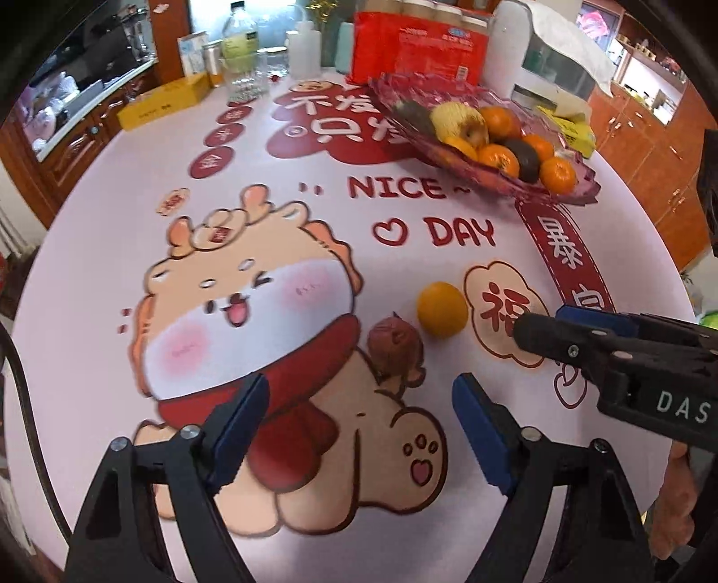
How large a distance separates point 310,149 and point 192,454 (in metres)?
0.291

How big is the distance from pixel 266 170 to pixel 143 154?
9.31 inches

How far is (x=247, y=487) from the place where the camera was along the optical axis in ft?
0.403

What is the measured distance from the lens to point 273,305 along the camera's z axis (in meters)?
0.176

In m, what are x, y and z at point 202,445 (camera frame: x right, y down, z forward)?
(-0.048, 0.044, 0.068)

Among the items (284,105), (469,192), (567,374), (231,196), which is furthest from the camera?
(284,105)

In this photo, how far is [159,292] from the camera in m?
0.172

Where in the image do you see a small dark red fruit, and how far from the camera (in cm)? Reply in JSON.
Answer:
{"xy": [395, 348], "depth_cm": 14.5}

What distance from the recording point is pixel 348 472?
0.133 meters

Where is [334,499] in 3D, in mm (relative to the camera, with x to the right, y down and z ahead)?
(-12, 108, 125)

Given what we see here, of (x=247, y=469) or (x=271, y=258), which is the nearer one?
(x=247, y=469)

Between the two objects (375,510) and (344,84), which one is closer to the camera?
(375,510)

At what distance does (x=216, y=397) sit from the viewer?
14.5 cm

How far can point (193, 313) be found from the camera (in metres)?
0.168

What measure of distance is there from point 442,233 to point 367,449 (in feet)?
0.566

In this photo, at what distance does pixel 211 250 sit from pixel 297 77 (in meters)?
0.434

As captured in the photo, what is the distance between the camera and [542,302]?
19.5cm

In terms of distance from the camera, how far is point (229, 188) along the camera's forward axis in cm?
22.6

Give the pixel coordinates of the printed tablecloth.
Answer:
(112,215)
